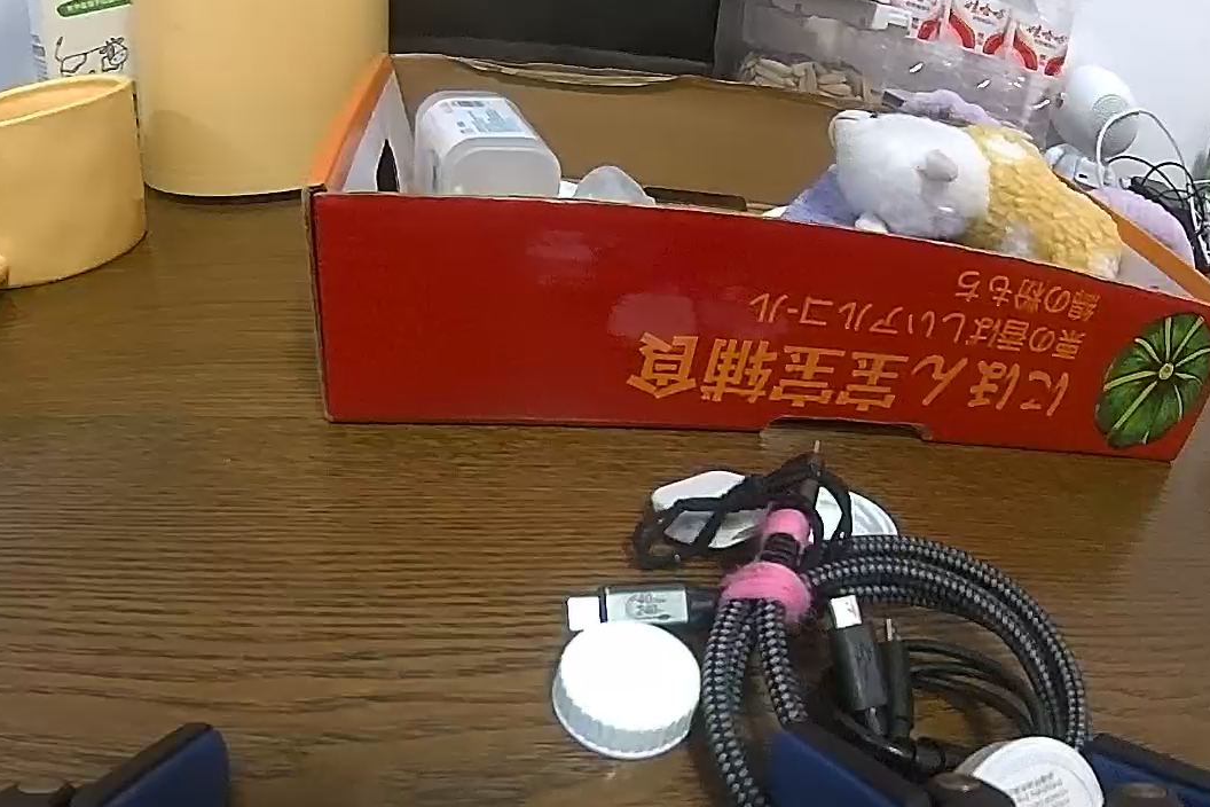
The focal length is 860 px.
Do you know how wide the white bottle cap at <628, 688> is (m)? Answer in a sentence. The estimated width of the white bottle cap at <628, 688> is 0.029 meters.
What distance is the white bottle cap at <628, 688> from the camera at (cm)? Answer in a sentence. The white bottle cap at <628, 688> appears at a camera distance of 16.7 centimeters.
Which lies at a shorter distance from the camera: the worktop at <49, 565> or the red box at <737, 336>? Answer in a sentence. The nearer to the camera, of the worktop at <49, 565> and the red box at <737, 336>, is the worktop.
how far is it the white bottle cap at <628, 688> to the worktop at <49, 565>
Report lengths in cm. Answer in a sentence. Measured in 3D, the distance from the white bottle cap at <628, 688> to the worktop at <49, 565> is 14.6 centimeters.
